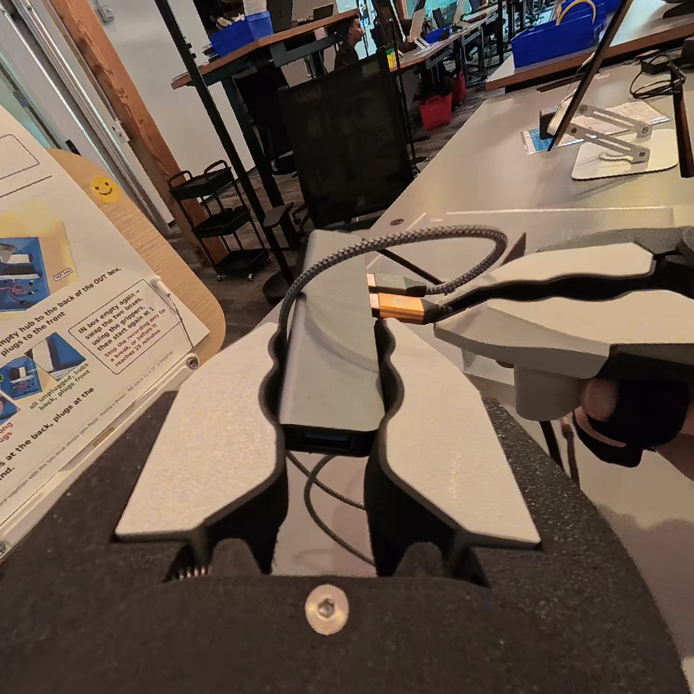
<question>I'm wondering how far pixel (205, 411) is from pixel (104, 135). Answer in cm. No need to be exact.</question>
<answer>505 centimetres.</answer>
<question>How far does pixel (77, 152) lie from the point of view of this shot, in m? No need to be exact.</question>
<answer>3.21 metres.</answer>
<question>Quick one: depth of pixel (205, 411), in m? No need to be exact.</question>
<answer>0.09 metres.</answer>
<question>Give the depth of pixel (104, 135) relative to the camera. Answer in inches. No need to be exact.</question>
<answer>150 inches.</answer>
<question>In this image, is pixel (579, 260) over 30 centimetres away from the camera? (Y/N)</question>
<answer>N.</answer>
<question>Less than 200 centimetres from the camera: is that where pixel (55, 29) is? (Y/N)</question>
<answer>N.</answer>
